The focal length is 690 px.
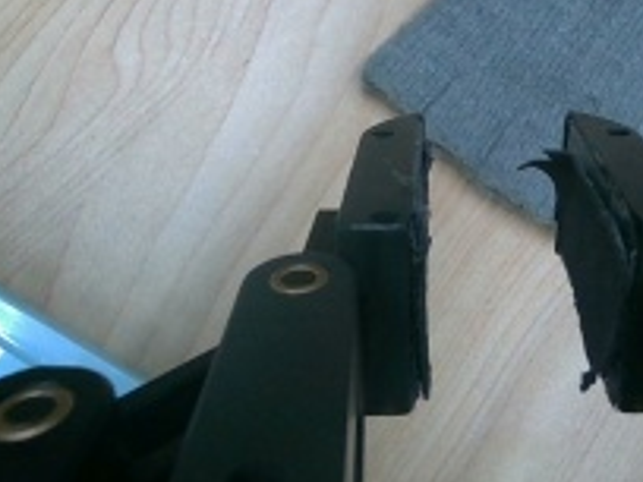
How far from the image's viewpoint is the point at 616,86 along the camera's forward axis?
0.20 m

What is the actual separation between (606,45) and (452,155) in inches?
2.48

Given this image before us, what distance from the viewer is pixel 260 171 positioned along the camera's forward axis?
196 millimetres

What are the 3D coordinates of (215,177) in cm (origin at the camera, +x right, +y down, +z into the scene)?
(-2.8, -1.8, 19.6)

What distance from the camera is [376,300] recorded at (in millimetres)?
83

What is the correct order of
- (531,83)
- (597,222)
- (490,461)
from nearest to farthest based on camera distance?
(597,222) < (490,461) < (531,83)

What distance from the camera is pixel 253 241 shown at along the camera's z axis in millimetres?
192

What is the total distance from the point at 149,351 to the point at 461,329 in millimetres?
80

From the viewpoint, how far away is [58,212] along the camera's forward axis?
0.645 ft

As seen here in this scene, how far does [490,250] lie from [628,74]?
0.07 m

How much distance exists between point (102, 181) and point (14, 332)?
0.321 ft

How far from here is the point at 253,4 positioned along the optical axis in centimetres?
20.8

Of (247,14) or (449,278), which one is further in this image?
(247,14)

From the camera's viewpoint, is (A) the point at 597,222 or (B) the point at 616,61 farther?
(B) the point at 616,61

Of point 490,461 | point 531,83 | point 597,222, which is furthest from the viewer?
point 531,83

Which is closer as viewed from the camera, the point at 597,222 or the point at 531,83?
the point at 597,222

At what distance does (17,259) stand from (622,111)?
0.569ft

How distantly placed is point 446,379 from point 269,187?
0.07 m

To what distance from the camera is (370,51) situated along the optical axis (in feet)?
0.67

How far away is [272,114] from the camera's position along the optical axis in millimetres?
200

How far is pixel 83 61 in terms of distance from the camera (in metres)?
0.21

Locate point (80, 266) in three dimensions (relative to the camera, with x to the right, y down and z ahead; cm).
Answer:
(-6.1, 0.6, 19.3)

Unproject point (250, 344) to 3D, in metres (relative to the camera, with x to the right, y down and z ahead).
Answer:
(-0.006, 0.010, 0.069)
